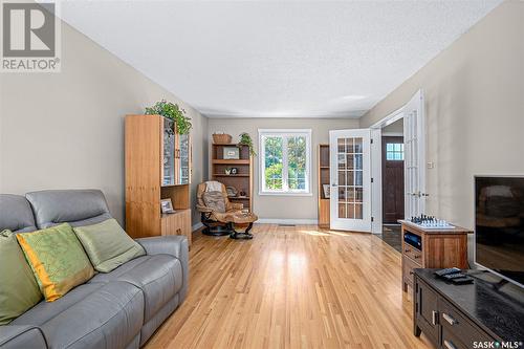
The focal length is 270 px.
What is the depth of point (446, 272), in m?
1.984
